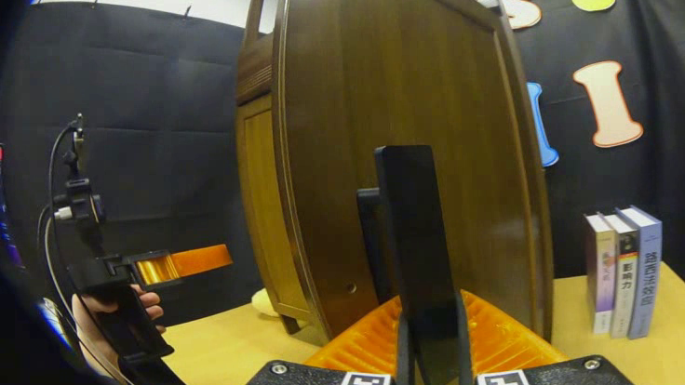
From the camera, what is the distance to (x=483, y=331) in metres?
0.096

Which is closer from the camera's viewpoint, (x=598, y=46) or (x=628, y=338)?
(x=628, y=338)

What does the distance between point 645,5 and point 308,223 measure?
1152 millimetres

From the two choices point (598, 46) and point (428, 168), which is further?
point (598, 46)

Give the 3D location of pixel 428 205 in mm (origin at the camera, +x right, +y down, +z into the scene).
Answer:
(35, 7, 119)

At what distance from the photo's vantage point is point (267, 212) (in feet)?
1.874

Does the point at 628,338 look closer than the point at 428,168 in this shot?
No

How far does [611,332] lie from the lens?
0.298m

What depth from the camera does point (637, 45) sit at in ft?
1.506

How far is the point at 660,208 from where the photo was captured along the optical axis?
1.658ft

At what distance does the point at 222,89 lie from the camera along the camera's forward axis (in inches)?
51.33

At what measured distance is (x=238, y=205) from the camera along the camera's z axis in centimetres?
134.4

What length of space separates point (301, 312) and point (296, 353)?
0.108 metres

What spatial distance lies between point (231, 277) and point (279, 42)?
1334mm

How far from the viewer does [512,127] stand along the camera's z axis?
26.9 centimetres

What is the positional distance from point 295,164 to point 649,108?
3.266ft

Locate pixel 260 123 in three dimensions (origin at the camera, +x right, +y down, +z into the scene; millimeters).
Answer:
(-167, -144, 556)
